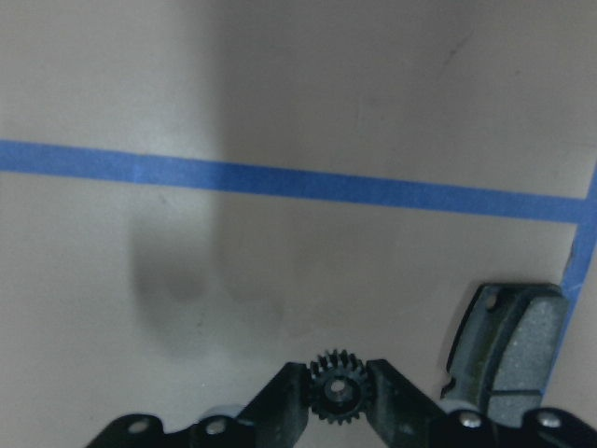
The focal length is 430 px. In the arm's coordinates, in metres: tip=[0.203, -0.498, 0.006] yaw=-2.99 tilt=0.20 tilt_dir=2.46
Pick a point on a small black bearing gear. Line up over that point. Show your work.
Small black bearing gear: at (340, 383)
Going straight down, the gripper lands at: (334, 380)
Error right in the image: about -0.001 m
Error up in the image: about 0.010 m
Image right, in the arm's axes = (cos(yaw), sin(yaw)) = (cos(-2.99), sin(-2.99)) = (-0.989, -0.151)
Image up, in the arm's axes = (-sin(yaw), cos(yaw)) = (0.151, -0.989)
Move = error right * image right + error up * image up = -0.001 * (-0.989, -0.151) + 0.010 * (0.151, -0.989) = (0.002, -0.010) m
Target = tip + move = (0.203, -0.498) + (0.002, -0.010) = (0.205, -0.508) m
Length of the move = sqrt(0.002^2 + (-0.010)^2) = 0.010 m
Lined up before the move (within 0.02 m)? 0.010 < 0.02, so yes
